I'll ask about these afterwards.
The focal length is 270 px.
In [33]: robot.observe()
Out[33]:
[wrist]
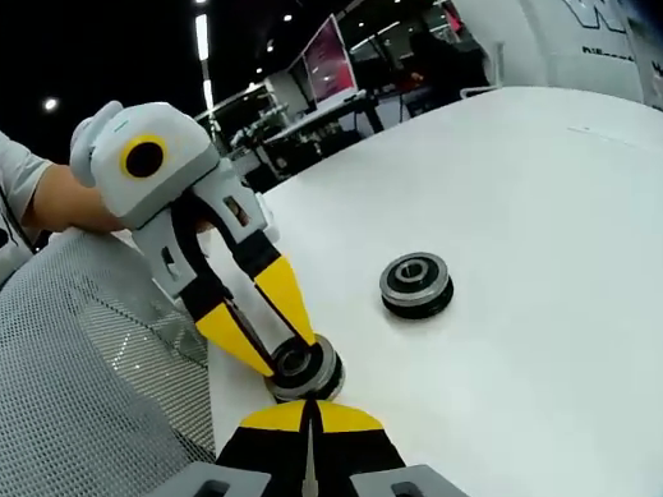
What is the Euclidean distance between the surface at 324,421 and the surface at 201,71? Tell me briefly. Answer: Estimated: 158 inches.
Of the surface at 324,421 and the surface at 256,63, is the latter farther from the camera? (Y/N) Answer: Y
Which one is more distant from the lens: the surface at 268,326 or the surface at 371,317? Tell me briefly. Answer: The surface at 268,326 is the farther one.
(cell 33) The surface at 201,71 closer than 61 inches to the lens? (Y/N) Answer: N
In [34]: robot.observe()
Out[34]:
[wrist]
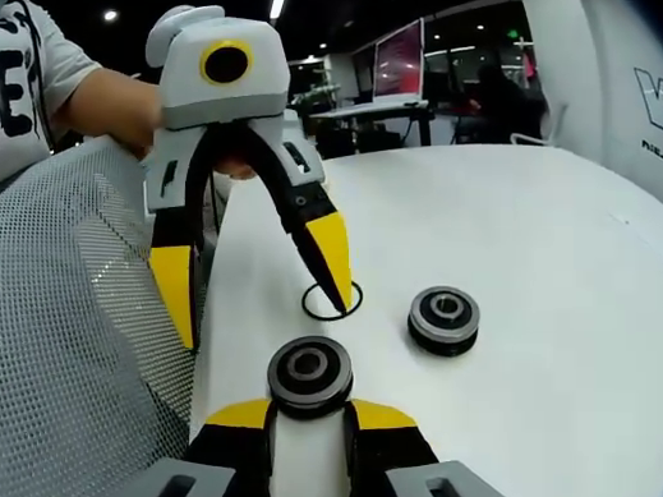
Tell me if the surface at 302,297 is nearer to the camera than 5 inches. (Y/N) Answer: N
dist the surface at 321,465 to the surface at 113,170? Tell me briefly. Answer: About 11 inches.
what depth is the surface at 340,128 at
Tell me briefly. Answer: It's roughly 108 inches from the lens.
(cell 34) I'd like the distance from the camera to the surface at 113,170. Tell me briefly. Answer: It's roughly 7 inches from the lens.
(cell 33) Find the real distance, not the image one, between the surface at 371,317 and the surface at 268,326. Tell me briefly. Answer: That's roughly 3 inches.
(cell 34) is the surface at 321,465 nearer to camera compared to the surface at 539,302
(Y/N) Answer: Y
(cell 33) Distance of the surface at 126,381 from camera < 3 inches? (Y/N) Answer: N
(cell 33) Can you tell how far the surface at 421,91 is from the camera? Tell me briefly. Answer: Maybe 63 inches.
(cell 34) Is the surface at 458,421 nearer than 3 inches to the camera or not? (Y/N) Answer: N
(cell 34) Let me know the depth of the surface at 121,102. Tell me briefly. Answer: 7 inches.
